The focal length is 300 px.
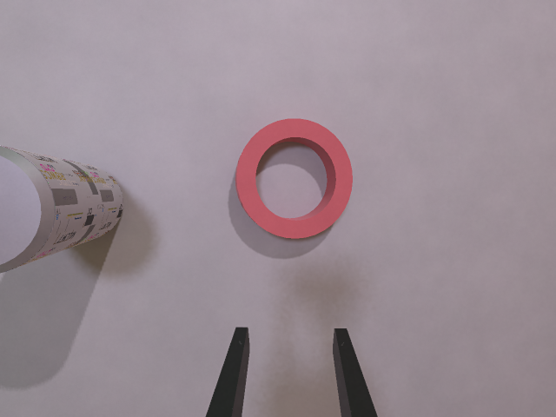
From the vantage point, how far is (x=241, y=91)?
11.19 inches

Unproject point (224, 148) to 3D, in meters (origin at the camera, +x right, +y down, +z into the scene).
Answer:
(-0.051, -0.057, 0.284)

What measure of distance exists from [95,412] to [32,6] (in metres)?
0.355

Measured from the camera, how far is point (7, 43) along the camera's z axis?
9.68 inches

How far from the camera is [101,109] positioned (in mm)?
262

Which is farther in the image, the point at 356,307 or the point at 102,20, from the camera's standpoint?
the point at 356,307

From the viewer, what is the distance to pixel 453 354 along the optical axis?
0.346 m

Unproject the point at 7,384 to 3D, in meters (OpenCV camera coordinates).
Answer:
(-0.233, 0.152, 0.259)

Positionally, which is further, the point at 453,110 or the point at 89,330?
the point at 453,110

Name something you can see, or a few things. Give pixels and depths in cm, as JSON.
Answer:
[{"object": "can", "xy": [51, 205], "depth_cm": 15.3}]

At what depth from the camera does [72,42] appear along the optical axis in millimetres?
255

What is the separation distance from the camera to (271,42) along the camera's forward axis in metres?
0.287

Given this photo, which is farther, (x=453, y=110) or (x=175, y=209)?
(x=453, y=110)

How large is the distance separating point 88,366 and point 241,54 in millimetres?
318

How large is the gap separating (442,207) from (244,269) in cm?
22.7

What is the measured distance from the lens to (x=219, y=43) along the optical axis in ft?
0.913

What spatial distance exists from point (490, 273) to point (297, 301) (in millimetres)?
233

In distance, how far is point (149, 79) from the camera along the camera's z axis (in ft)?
0.880
